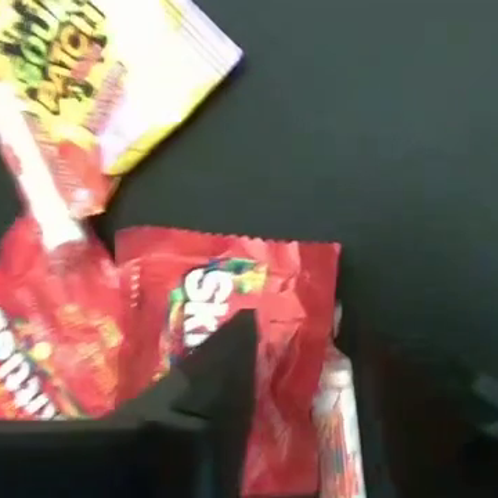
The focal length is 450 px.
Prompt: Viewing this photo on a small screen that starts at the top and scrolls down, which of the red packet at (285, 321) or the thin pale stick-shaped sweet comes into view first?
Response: the red packet

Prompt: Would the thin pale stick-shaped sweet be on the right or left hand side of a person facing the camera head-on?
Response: left

